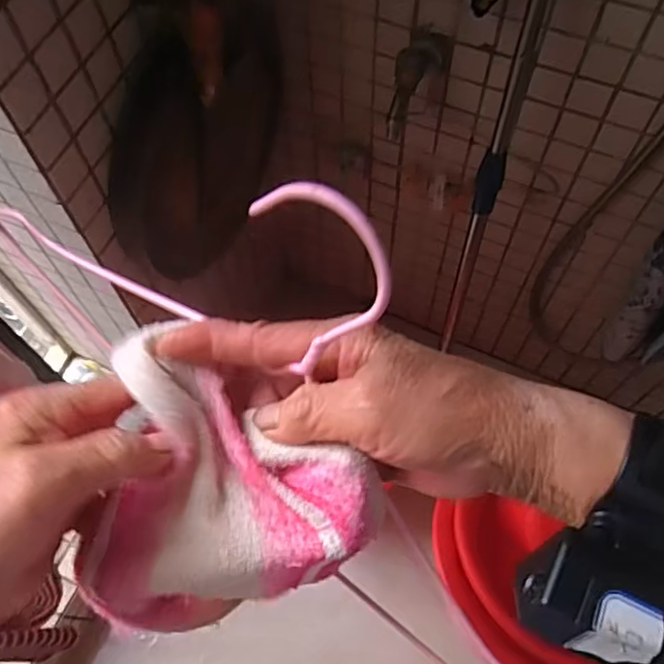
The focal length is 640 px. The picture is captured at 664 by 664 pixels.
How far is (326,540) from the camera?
25.1cm

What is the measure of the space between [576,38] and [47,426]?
2.311 ft

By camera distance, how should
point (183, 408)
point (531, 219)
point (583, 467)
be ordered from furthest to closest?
1. point (531, 219)
2. point (183, 408)
3. point (583, 467)

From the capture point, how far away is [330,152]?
1.046 m

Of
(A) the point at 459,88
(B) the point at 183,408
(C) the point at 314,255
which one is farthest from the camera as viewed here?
(C) the point at 314,255

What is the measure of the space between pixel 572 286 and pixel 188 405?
95.2 centimetres

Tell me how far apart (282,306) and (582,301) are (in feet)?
2.110

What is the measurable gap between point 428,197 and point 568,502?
2.772 feet

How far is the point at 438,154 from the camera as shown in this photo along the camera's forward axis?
3.131 ft

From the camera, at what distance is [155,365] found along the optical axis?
261 millimetres

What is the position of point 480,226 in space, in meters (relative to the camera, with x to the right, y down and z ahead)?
(0.194, -0.139, 0.835)

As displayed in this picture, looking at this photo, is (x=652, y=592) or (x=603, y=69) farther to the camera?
(x=603, y=69)

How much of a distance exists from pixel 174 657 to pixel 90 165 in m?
0.886

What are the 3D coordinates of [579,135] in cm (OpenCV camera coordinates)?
(31.6, -25.1, 81.7)

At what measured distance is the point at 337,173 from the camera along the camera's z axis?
1061 millimetres

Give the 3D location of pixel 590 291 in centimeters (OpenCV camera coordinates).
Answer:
(43.9, -6.8, 108.2)

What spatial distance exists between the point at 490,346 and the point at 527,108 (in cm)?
63.6

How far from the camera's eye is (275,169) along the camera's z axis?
1137mm

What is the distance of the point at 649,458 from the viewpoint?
22.5cm

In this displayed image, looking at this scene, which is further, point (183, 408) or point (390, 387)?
point (183, 408)

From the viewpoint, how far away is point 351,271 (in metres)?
1.387

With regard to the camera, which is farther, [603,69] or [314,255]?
[314,255]

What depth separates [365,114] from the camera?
94.3 cm
